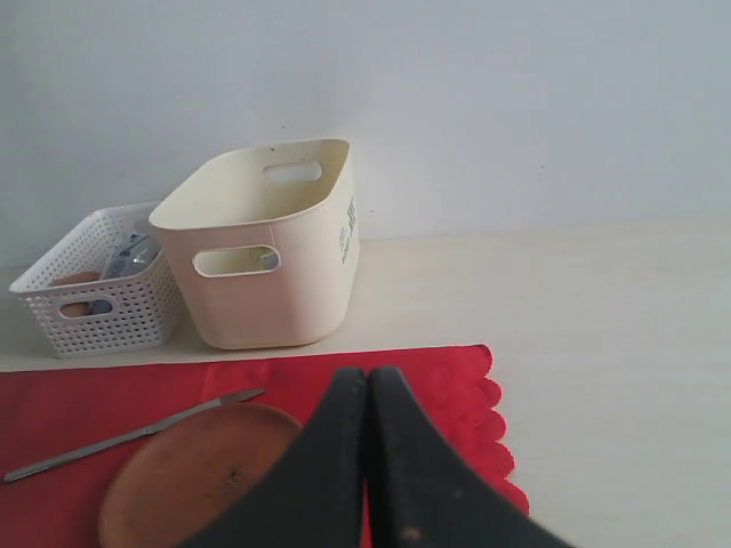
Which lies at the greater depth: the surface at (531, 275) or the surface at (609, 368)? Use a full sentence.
Measured from the camera, the farther of the surface at (531, 275) and the surface at (609, 368) is the surface at (531, 275).
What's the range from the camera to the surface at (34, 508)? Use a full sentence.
Looking through the camera, the surface at (34, 508) is about 41.8 centimetres away.
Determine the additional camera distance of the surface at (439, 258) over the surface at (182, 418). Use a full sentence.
The difference in camera distance, the surface at (439, 258) minus the surface at (182, 418), is 19.7 centimetres.
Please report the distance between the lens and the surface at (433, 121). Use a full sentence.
In camera coordinates, the surface at (433, 121) has a depth of 65.8 centimetres.
